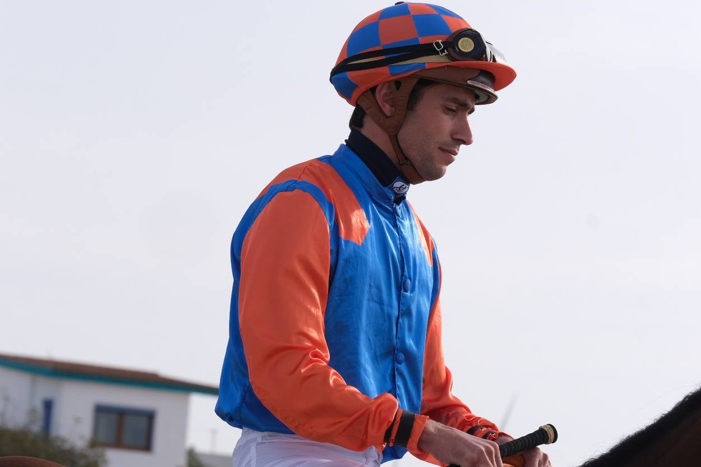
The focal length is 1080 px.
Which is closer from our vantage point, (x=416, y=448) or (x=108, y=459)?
(x=416, y=448)

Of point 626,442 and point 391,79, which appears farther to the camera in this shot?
point 391,79

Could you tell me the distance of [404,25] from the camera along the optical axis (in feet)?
11.9

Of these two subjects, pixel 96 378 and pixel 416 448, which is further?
pixel 96 378

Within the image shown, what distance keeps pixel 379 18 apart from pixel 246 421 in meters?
1.44

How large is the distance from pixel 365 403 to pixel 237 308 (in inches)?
26.2

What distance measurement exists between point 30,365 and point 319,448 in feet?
90.5

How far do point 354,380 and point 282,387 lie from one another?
337 millimetres

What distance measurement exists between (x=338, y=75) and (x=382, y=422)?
52.2 inches

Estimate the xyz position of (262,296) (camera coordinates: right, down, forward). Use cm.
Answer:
(-26, 19, 320)

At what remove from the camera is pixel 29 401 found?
2916 centimetres

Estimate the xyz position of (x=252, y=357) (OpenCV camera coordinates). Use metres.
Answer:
(-0.29, 0.37, 3.18)

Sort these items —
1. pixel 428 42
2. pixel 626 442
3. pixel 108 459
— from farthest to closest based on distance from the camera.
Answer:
pixel 108 459 > pixel 428 42 > pixel 626 442

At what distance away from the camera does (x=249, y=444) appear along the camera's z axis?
132 inches

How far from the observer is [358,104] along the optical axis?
12.5 ft

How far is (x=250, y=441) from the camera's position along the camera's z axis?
3370mm

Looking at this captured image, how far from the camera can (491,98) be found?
375 cm

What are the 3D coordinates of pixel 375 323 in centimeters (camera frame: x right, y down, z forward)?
(8, 29, 346)

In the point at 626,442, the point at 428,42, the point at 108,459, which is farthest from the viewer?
the point at 108,459

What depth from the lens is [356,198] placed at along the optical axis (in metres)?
3.59

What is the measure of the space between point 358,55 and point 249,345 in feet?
3.66

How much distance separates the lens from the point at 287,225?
3.29 m

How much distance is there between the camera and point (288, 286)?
320 cm
